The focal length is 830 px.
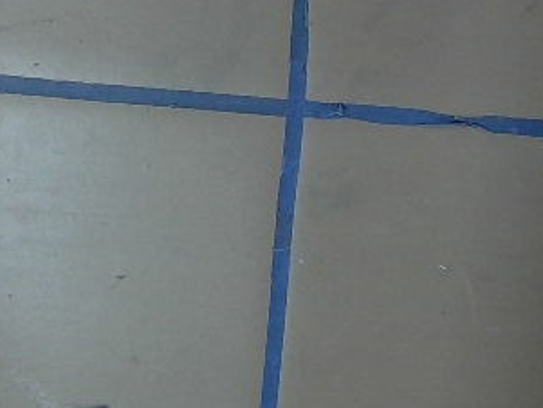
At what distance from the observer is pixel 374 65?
18.07 inches

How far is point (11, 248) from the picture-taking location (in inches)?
19.76

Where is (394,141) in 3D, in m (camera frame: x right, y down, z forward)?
(0.070, -0.035, 0.471)

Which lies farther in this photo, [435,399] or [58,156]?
[435,399]

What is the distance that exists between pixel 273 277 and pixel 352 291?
0.156 feet

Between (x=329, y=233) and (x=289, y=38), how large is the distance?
116 mm

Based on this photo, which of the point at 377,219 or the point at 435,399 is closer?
the point at 377,219

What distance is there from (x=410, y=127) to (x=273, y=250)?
0.107 metres

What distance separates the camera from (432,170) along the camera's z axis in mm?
475

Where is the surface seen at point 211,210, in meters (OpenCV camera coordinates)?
(-0.034, 0.003, 0.489)

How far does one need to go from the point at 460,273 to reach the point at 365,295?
2.27 inches

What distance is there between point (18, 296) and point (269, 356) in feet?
0.503

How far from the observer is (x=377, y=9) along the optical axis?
450 mm

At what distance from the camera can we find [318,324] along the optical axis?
50.6cm

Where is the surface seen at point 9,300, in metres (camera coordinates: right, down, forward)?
(-0.155, 0.057, 0.512)

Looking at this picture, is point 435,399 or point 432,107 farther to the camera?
point 435,399

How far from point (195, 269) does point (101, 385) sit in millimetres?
95

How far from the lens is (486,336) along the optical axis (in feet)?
1.650

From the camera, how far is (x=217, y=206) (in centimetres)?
48.8

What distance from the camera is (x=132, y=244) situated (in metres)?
0.497

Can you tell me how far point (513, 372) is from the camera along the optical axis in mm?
509
